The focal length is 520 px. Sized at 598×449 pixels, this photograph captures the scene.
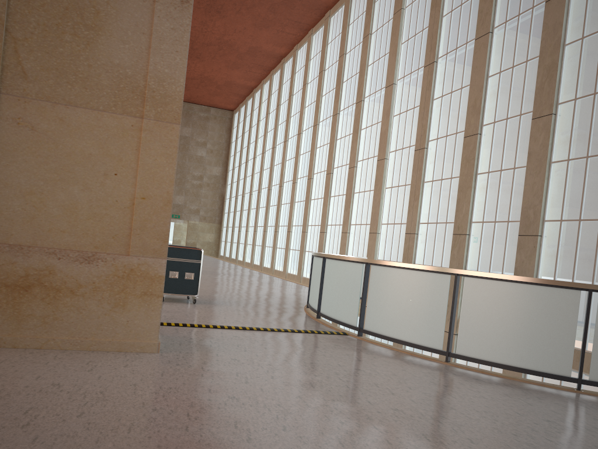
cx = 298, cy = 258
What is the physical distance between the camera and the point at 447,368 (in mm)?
9229

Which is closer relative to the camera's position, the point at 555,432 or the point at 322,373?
the point at 555,432

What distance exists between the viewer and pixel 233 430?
16.6ft

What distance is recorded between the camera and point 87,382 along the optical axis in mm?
6102

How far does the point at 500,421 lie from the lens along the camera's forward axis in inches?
249

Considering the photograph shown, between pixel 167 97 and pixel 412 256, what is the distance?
15.1 meters

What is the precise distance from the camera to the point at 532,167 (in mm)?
15327

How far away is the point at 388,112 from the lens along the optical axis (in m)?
24.3

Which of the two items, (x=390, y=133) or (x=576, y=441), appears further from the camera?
(x=390, y=133)

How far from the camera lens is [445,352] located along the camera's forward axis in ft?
31.8

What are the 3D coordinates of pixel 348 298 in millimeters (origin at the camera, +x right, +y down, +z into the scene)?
(1171, 938, 12118)

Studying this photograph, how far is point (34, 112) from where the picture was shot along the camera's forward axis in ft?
23.9

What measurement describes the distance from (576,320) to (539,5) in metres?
11.8

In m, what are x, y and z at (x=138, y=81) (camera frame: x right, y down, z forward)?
(-2.39, -2.64, 7.72)

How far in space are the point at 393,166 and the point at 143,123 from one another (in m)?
17.4

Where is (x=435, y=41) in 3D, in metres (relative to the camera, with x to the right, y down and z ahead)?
(5.56, -8.79, 20.99)

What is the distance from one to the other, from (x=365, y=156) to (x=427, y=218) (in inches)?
281

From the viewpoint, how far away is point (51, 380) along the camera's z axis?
5997mm

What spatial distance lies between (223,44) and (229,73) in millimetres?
7038

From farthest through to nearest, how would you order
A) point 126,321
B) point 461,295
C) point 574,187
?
point 461,295
point 574,187
point 126,321

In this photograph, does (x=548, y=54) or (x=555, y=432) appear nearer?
(x=555, y=432)

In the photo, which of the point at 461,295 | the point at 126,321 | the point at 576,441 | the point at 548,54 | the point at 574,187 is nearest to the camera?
the point at 576,441

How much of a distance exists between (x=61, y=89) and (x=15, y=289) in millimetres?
2916
